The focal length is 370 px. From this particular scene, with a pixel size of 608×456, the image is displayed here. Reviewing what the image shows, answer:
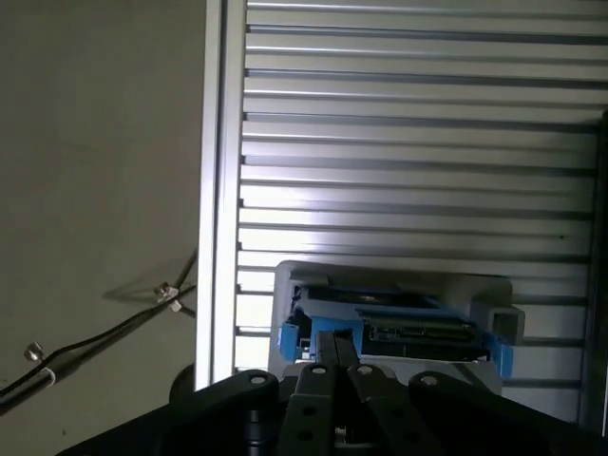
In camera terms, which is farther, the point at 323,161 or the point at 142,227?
the point at 142,227

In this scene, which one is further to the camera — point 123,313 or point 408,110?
point 123,313

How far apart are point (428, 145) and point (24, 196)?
1316 millimetres

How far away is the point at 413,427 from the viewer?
7.8 centimetres

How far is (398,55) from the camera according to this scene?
1.113ft

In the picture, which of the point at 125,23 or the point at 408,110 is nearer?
the point at 408,110

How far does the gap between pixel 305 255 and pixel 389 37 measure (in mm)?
214

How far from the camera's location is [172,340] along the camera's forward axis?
1.202 meters

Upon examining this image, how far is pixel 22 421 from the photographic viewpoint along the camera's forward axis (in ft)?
3.946

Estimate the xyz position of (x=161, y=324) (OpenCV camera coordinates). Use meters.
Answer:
(-0.469, 0.305, 1.199)

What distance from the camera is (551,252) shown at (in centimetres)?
34.2

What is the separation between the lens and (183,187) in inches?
46.33

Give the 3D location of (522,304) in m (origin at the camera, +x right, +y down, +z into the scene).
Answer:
(0.203, 0.069, 0.344)

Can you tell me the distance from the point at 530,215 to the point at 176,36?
46.91 inches

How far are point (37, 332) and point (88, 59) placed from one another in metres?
0.892

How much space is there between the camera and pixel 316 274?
13.41 inches

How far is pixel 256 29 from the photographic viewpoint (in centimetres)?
34.2

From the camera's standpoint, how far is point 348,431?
102 millimetres

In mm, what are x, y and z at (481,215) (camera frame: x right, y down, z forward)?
(162, -14, 342)

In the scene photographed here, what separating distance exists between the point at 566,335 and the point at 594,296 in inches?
1.71

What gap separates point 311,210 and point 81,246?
111.0 cm
